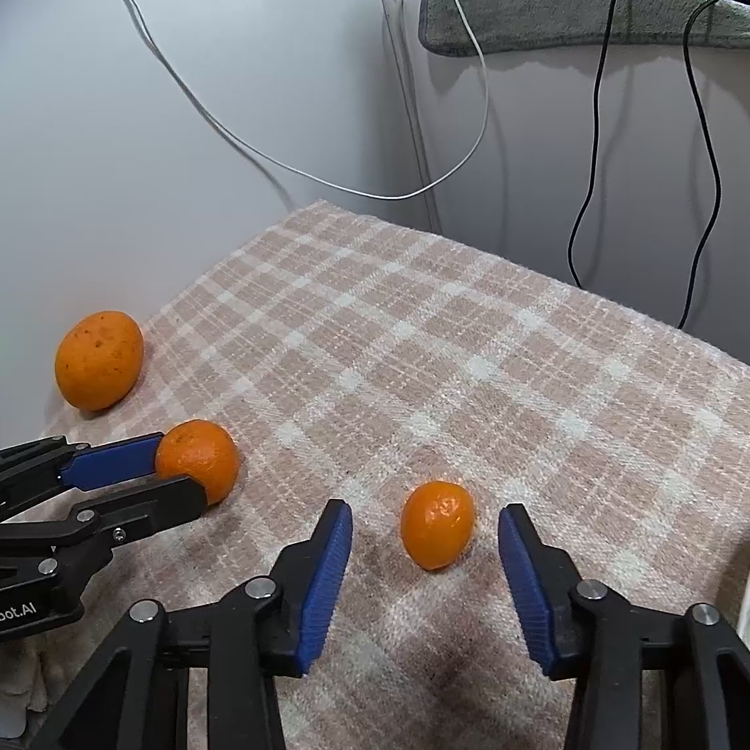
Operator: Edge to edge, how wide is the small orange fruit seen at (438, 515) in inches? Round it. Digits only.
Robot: 1
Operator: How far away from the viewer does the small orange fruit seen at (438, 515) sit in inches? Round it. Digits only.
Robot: 5
